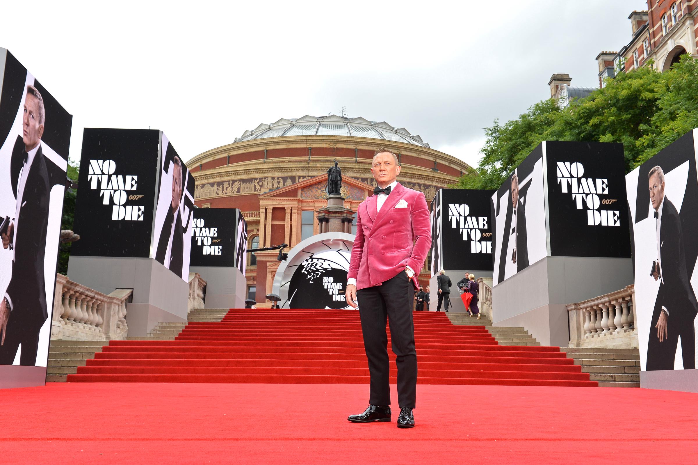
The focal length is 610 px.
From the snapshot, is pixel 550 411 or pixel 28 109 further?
pixel 28 109

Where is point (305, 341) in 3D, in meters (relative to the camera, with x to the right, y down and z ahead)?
(-0.96, 2.40, 13.52)

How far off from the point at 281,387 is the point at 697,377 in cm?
567

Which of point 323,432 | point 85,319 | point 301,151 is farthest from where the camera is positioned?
point 301,151

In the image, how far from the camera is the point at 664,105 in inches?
827

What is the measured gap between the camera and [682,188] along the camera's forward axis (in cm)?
891

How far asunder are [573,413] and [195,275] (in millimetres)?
18731

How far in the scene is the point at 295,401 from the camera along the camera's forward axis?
5.76 metres

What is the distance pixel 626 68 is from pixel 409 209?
53867 millimetres

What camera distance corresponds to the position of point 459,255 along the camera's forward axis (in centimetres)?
2323

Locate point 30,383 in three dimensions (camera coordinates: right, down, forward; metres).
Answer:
(-4.25, 2.02, 8.16)

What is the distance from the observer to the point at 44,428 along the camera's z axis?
11.8ft

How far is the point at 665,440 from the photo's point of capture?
3.29 m

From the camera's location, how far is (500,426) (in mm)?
3871

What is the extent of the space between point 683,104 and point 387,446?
21365 mm

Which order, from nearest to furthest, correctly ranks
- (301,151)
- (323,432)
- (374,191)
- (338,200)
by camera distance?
(323,432), (374,191), (338,200), (301,151)

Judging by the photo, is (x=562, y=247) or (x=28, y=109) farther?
(x=562, y=247)

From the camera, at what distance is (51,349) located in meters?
11.1

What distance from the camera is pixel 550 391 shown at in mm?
8680

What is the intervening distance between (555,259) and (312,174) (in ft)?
156

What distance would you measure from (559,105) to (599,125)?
10.4 metres

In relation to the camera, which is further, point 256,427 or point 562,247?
point 562,247

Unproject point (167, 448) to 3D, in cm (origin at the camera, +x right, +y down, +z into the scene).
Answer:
(-85, 101, 287)
